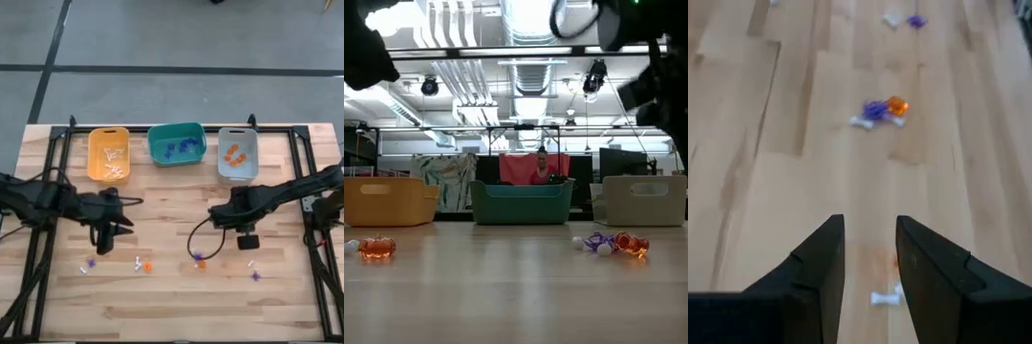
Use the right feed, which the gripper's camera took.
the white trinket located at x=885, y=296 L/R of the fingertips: right
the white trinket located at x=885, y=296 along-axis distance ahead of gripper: 114 mm
